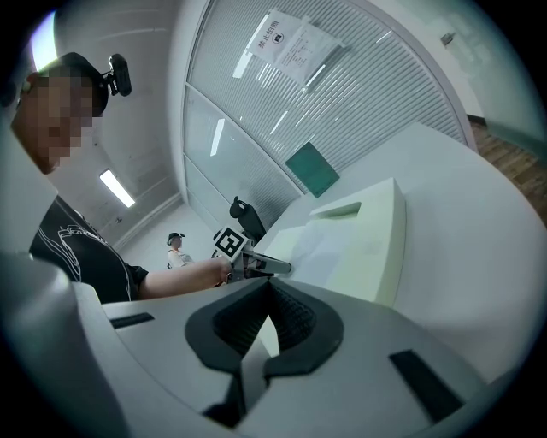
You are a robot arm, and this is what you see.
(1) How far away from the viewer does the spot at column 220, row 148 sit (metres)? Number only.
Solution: 1.24
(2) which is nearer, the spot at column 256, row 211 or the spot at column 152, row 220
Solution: spot at column 256, row 211
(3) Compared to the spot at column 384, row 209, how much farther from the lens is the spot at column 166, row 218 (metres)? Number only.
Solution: 3.09
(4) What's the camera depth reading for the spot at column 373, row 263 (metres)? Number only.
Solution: 0.12
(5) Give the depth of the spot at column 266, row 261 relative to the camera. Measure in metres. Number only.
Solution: 0.30
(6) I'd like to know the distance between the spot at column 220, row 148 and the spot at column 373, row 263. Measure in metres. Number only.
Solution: 1.52
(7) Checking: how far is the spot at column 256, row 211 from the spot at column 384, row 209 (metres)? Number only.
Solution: 1.49
